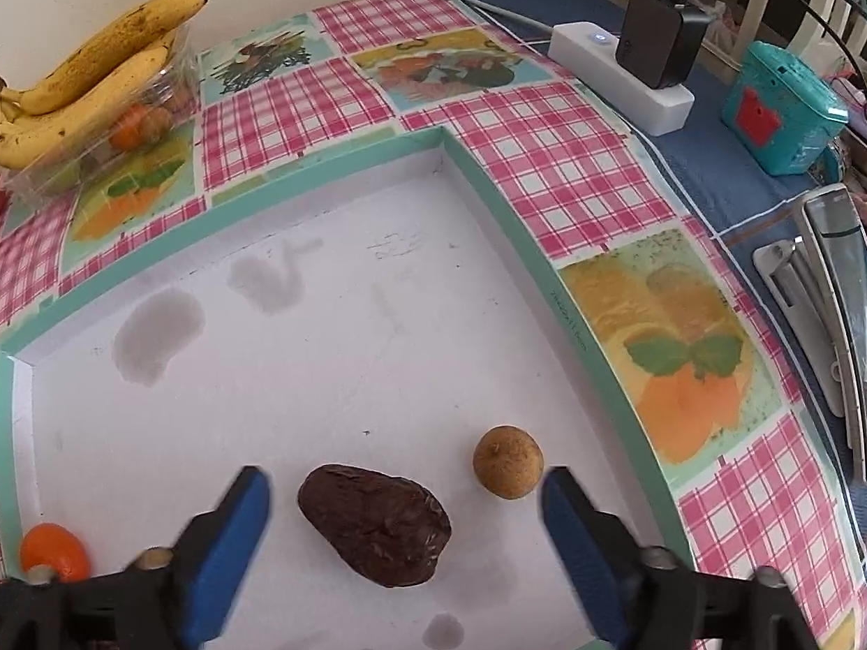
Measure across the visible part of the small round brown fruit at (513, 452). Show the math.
Actual span ≈ 2.4 cm
Edge pixels: (490, 490), (526, 432)
Apparent span = √((526 - 490)² + (490 - 432)²) = 68 px
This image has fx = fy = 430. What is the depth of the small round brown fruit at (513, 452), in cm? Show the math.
Depth = focal length × actual span / apparent span = 430 × 2.4 / 68 = 15.2 cm
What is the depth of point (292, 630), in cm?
14.1
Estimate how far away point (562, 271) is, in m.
0.189
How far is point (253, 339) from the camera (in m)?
0.187
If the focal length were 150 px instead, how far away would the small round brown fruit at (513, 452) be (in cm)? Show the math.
Depth = focal length × actual span / apparent span = 150 × 2.4 / 68 = 5.3 cm
